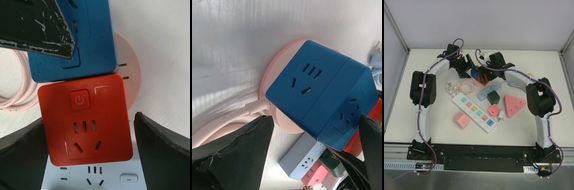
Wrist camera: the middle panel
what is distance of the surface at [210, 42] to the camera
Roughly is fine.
~15 cm
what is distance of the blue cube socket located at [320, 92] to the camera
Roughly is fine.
~13 cm
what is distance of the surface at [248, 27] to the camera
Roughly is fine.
~16 cm
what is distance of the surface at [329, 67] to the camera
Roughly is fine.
~13 cm
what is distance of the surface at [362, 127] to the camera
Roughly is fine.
~13 cm
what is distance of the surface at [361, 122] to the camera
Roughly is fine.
~13 cm
